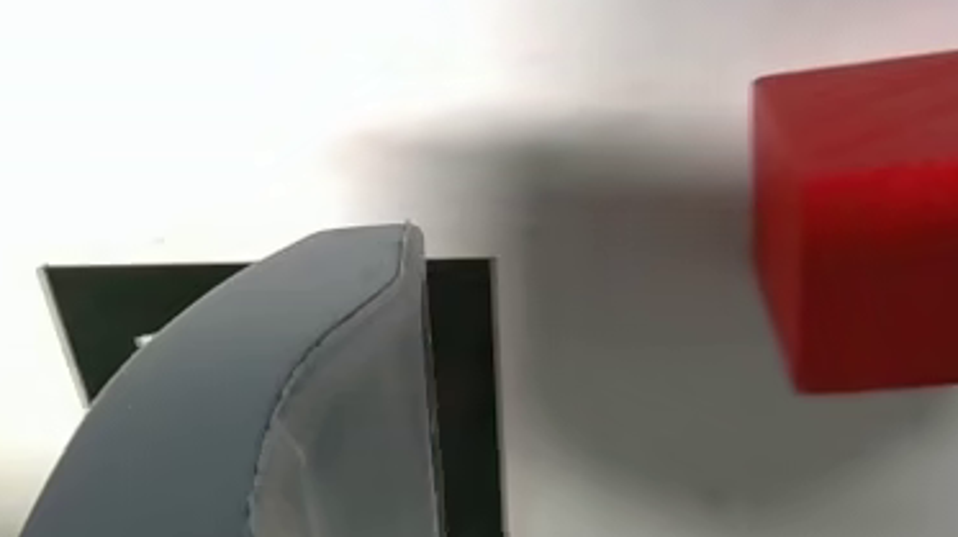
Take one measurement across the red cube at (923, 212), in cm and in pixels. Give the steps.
Actual size ~ 5.5 cm
Edge pixels: (913, 59), (936, 384)
Size in pixels = sqrt((936 - 913)**2 + (384 - 59)**2) = 326 px
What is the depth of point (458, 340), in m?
0.215
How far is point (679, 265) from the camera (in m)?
0.199
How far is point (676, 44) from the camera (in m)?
0.174
